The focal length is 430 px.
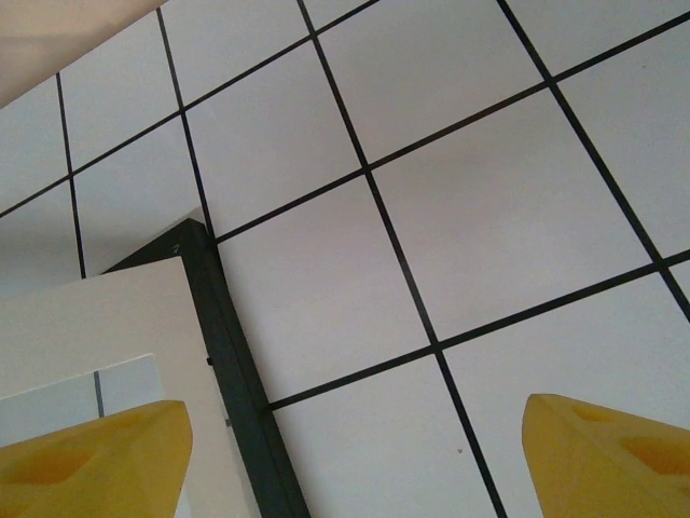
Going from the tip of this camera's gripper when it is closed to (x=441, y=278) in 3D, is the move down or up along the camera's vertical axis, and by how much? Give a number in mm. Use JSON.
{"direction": "up", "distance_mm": 27}

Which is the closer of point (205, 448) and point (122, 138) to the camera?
point (205, 448)

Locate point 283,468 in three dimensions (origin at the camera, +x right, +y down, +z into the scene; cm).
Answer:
(-3.0, 9.9, 20.4)

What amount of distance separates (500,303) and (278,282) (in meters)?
0.11

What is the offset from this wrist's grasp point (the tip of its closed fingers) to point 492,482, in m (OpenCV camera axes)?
(0.061, 0.059, 0.087)

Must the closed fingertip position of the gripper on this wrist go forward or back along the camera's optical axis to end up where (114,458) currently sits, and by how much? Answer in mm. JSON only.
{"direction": "back", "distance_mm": 26}

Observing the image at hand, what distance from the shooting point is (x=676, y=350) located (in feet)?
0.56

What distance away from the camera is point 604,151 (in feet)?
0.64

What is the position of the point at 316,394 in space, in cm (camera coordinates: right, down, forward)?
(-1.4, 6.5, 21.3)

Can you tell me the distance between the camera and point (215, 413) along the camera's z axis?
216mm

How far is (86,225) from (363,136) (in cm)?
19.9

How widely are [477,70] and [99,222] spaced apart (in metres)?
0.25

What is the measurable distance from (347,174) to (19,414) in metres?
0.26

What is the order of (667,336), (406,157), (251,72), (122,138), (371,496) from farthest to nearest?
(122,138), (251,72), (406,157), (371,496), (667,336)

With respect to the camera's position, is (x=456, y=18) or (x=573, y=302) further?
(x=456, y=18)

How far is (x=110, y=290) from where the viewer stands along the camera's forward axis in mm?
216

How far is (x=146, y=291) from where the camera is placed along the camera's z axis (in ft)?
0.74

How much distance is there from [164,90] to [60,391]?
209 mm

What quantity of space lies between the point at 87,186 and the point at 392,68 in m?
0.22

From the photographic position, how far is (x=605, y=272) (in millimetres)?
183

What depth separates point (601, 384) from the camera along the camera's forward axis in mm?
175

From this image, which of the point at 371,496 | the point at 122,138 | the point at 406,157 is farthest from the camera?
the point at 122,138

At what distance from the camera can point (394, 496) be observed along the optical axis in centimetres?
19.1

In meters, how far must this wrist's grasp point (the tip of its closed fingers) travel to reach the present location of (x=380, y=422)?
0.12

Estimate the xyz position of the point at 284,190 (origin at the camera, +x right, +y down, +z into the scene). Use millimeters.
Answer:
(-35, -42, 244)

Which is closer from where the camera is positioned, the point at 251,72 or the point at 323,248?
the point at 323,248

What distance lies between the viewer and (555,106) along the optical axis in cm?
20.5
